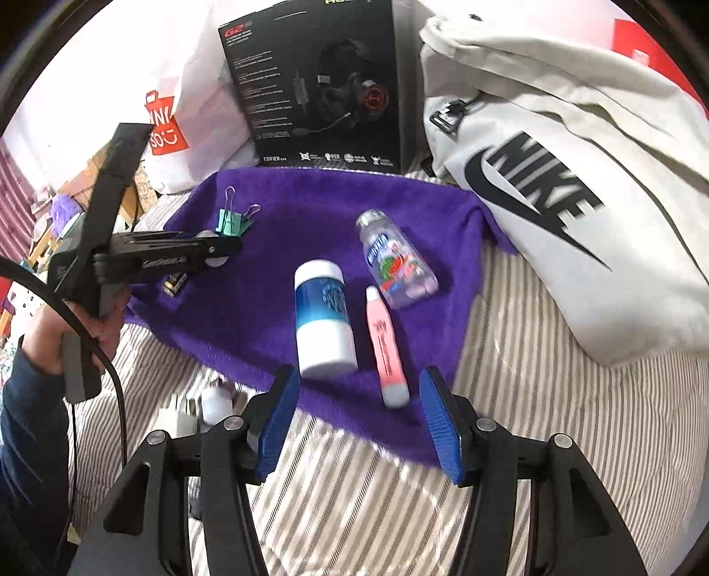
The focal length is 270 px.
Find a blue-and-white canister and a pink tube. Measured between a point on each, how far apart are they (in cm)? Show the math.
Blue-and-white canister: at (323, 331), depth ≈ 15.8 cm
Pink tube: at (395, 391), depth ≈ 15.6 cm
Offset across the image ≈ 5.5 cm
Depth offset = 15.8 - 15.6 = 0.2 cm
Total distance = √(offset across the image² + depth offset²) = √(5.5² + 0.2²) = 5.5 cm
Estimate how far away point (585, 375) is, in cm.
15.2
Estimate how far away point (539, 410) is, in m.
0.148
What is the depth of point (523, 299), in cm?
19.5
